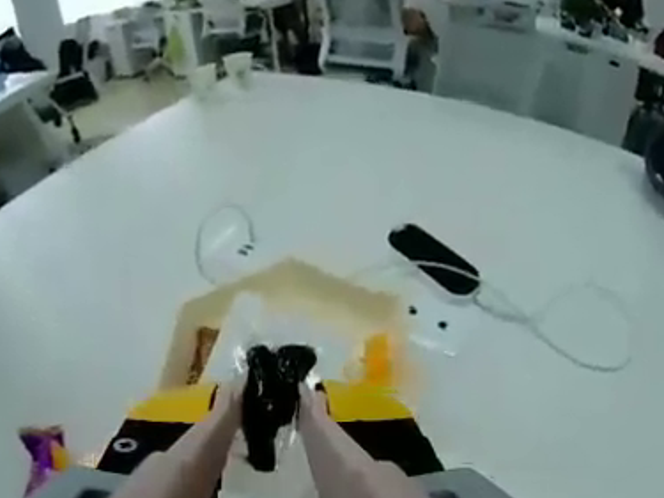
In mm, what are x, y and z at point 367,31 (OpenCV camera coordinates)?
(224, -1127, 1729)

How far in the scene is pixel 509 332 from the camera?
13.23 inches

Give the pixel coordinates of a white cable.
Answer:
(583,319)

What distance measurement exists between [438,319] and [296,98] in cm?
62.4

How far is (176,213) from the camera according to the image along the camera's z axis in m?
0.480

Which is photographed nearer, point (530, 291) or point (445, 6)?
point (530, 291)

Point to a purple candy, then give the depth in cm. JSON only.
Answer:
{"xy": [38, 452], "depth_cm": 20.4}

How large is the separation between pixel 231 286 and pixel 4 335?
0.291 m

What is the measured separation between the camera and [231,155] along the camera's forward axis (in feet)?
1.962

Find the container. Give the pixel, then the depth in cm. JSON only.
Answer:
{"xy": [282, 293], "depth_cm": 36.3}

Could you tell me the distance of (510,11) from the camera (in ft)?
4.374

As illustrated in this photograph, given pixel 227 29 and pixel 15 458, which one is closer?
pixel 15 458

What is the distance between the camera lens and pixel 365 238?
44.0 centimetres

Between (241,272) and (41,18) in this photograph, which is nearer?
(241,272)

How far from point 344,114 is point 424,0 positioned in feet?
4.604

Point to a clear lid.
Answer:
(223, 240)

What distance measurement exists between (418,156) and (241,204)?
0.950 ft

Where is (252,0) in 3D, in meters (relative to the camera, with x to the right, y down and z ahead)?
(-0.663, -2.280, 2.855)

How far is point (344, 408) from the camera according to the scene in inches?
3.65

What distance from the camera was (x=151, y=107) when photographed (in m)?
2.833

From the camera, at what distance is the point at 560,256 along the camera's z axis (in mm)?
408
